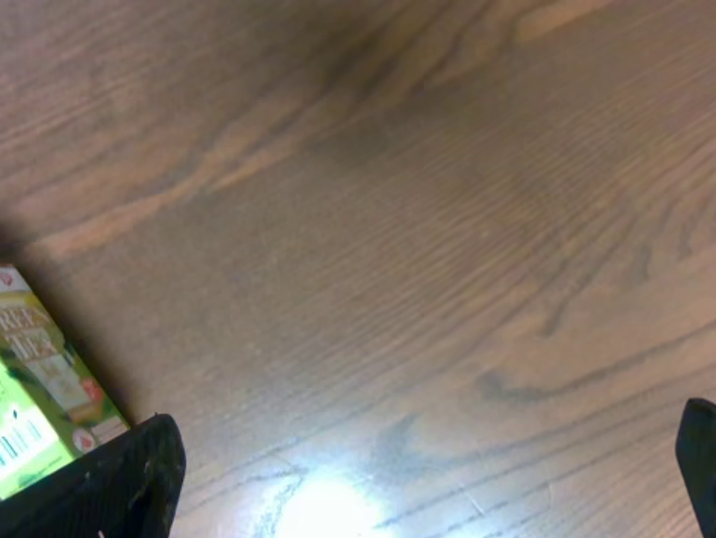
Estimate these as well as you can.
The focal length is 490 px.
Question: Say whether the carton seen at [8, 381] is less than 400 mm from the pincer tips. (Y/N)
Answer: Y.

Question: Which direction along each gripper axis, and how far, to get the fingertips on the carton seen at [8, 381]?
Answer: Left 199 mm; down 75 mm; forward 118 mm.

